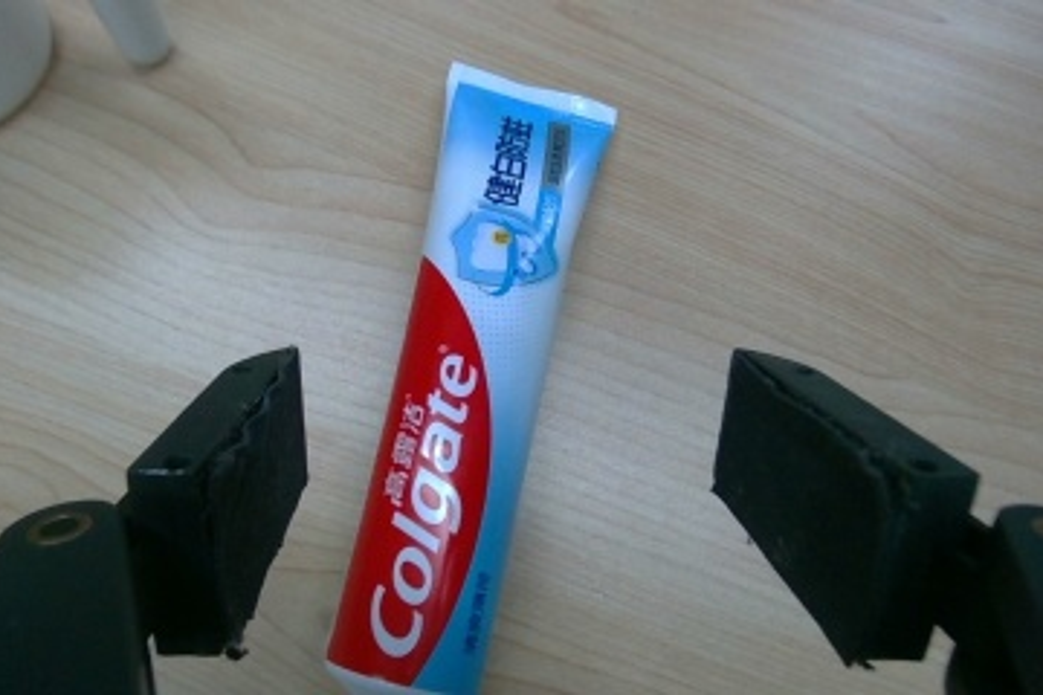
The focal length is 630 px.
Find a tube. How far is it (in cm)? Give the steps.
Location: (467, 421)
Opposite edges: (397, 376), (535, 409)
Apparent size = √((535 - 397)² + (409 - 376)²) = 142 px
True size ≈ 3.7 cm
Depth = focal length × true size / apparent size = 630 × 3.7 / 142 = 16.4 cm
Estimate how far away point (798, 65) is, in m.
0.23
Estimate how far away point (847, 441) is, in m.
0.07
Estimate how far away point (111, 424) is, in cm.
18.0
